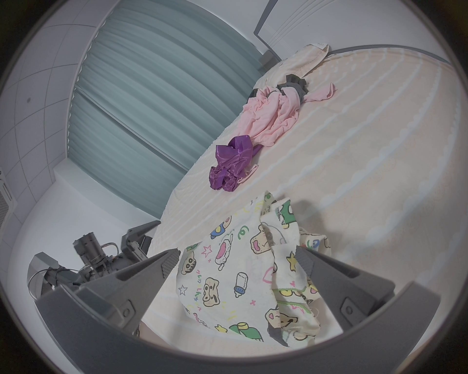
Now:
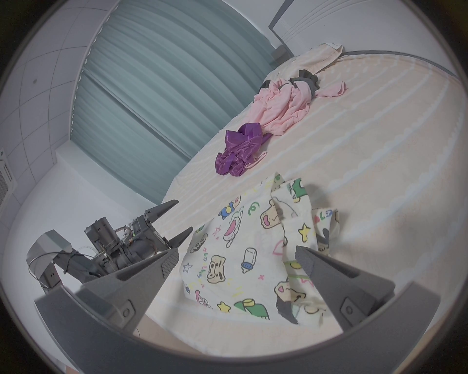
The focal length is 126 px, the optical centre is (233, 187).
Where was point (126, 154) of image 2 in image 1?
[123, 170]
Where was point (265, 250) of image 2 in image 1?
[256, 276]
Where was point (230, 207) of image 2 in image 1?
[221, 227]
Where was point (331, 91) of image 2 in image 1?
[320, 95]
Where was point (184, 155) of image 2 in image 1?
[181, 168]
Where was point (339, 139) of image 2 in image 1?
[331, 148]
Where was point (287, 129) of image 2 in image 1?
[277, 139]
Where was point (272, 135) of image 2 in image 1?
[262, 146]
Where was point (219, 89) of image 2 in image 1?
[210, 100]
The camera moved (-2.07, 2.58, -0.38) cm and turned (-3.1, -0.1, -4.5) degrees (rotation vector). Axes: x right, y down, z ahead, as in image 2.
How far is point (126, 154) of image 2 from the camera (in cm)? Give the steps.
Same point in image 1: (123, 170)
Lens distortion: too large to triangulate
Depth ≈ 168.4 cm
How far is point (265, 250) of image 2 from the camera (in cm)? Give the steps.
Same point in image 1: (256, 276)
Lens distortion: too large to triangulate
Depth ≈ 14.5 cm
